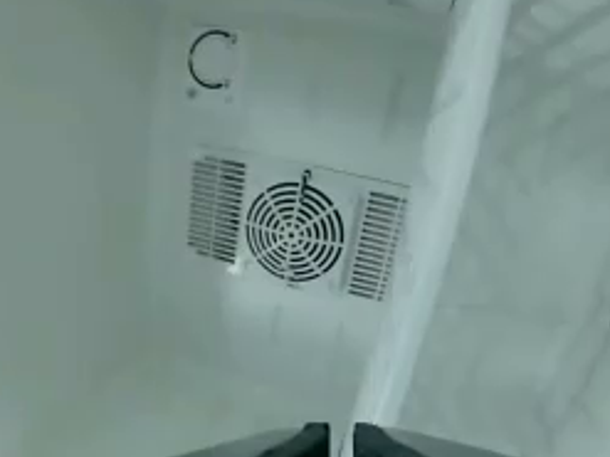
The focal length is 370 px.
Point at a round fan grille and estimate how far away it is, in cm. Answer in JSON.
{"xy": [292, 223], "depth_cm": 29.1}
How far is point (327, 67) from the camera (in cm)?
25.2
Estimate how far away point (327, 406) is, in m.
0.34
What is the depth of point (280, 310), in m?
0.32
